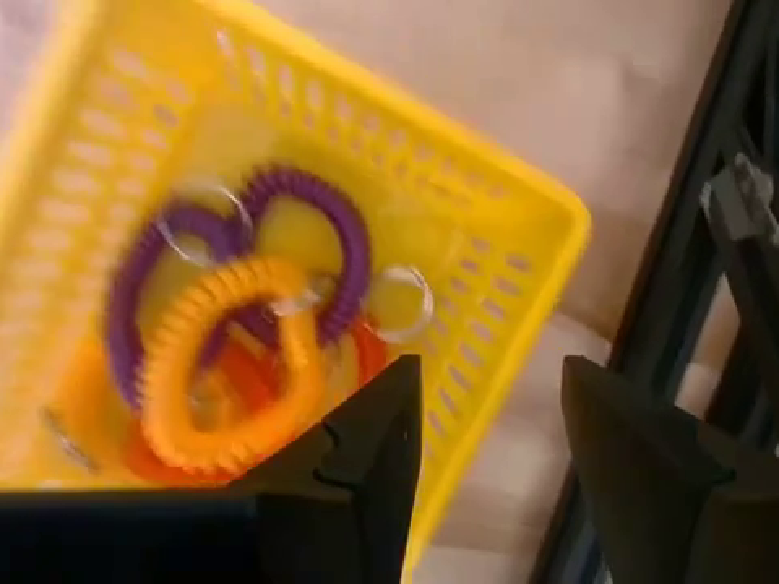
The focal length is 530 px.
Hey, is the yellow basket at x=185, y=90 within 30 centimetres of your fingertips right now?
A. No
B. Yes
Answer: B
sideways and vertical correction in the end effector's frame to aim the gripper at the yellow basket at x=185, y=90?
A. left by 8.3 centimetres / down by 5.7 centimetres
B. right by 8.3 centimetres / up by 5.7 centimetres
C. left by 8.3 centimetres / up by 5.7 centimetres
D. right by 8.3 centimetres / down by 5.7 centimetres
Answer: C
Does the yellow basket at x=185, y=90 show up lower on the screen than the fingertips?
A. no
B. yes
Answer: A
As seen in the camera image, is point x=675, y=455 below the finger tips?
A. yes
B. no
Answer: A
